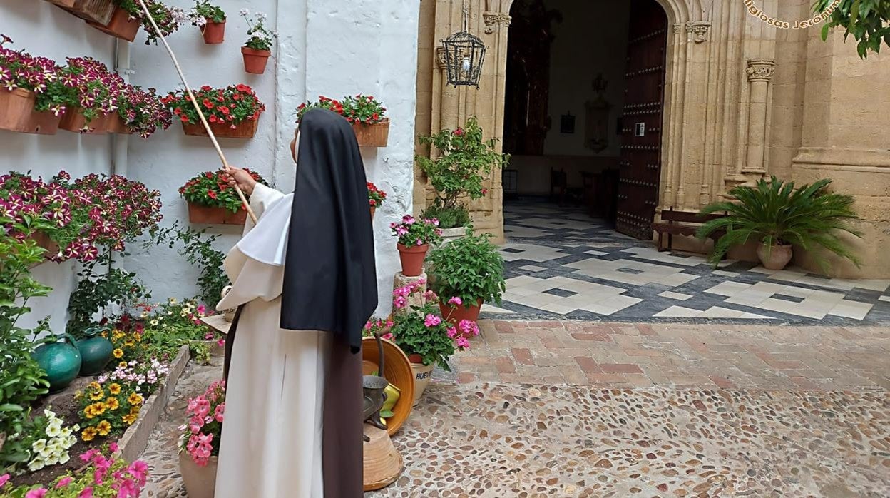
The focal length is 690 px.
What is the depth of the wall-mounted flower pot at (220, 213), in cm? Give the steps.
Endpoints: (188, 212), (245, 218)
Actual span ≈ 38.8 cm
Apparent span = √((245 - 188)² + (218 - 212)²) = 57 px
Distance = focal length · actual span / apparent span = 690 · 38.8 / 57 = 469.7 cm
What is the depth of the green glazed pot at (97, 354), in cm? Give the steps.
Endpoints: (94, 327), (94, 375)
Actual span ≈ 23.6 cm
Apparent span = 375 - 327 = 48 px
Distance = focal length · actual span / apparent span = 690 · 23.6 / 48 = 339.3 cm
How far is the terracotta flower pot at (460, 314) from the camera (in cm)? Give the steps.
Endpoints: (439, 307), (482, 304)
Actual span ≈ 30.6 cm
Apparent span = √((482 - 439)² + (307 - 304)²) = 43 px
Distance = focal length · actual span / apparent span = 690 · 30.6 / 43 = 491.0 cm
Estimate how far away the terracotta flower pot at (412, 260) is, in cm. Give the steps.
Endpoints: (412, 246), (412, 277)
Actual span ≈ 21.3 cm
Apparent span = 277 - 246 = 31 px
Distance = focal length · actual span / apparent span = 690 · 21.3 / 31 = 474.1 cm
